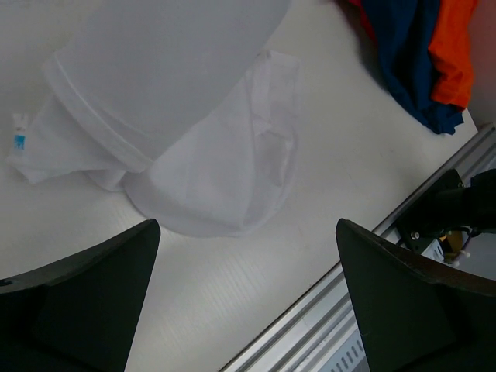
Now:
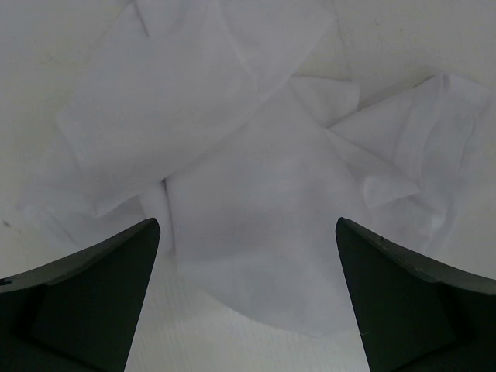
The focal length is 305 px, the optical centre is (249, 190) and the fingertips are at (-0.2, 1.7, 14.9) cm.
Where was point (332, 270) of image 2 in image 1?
[243, 190]
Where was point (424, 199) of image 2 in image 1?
[277, 131]
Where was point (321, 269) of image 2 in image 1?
[234, 189]
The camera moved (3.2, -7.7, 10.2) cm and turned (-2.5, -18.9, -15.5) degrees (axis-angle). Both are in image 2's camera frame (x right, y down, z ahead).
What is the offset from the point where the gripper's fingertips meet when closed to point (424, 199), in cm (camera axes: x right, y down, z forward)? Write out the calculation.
In image 1: (277, 131)
Lens distortion: small
With the camera's turn undone = (277, 131) rotated by (2.5, 18.9, 15.5) degrees = (404, 136)
Shift in y = 136 − 199 = -63 px
Pixels from centre = 136 − 190 = -54 px
Depth = (focal length × move down − pixels from centre × move ahead) / shift = (305 × (-7.7) − (-54) × 10.2) / (-63) = (-2348.5 − (-550.8)) / (-63) = -1797.7 / (-63) = 28.5 cm
Right of the camera = (x − centre x) × depth / focal length = (424 − 249) × 28.5 / 305 = 16.4 cm
Down from the camera = (y − centre y) × depth / focal length = (199 − 190) × 28.5 / 305 = 0.8 cm
From the fingertips = (right, down, depth) − fingertips = (16.4, 0.8, 28.5) − (-0.2, 1.7, 14.9) = (16.6, -0.9, 13.6) cm
If I closed now, would that point be between the fingertips? no
